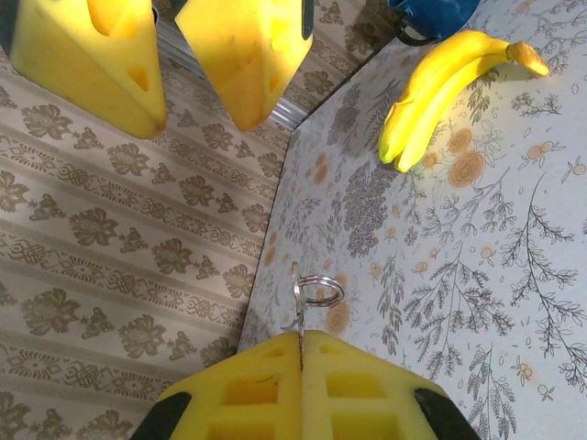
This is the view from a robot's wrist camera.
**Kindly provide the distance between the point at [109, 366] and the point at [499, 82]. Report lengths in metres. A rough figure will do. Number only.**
0.63

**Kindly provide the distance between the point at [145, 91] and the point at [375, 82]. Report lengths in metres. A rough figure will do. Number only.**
0.57

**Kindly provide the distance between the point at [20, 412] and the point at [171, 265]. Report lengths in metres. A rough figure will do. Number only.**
0.28

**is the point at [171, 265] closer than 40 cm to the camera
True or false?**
False.

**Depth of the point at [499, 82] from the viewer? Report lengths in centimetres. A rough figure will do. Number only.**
36

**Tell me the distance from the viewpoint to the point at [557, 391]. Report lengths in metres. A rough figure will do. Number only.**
0.22

